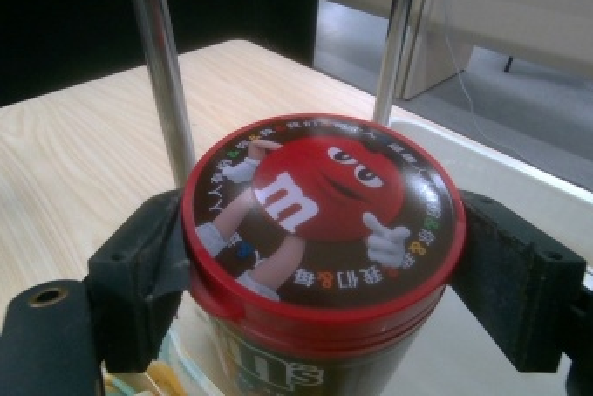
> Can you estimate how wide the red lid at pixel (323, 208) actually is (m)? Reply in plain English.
In reality, the red lid at pixel (323, 208) is 0.059 m wide.
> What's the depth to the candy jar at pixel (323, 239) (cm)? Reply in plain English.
The candy jar at pixel (323, 239) sits 7.7 cm from the camera.
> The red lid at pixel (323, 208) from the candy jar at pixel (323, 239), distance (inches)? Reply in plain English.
The actual distance between the red lid at pixel (323, 208) and the candy jar at pixel (323, 239) is close to 0.3 in.
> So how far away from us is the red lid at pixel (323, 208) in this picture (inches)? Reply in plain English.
Looking through the camera, the red lid at pixel (323, 208) is about 3.2 in away.
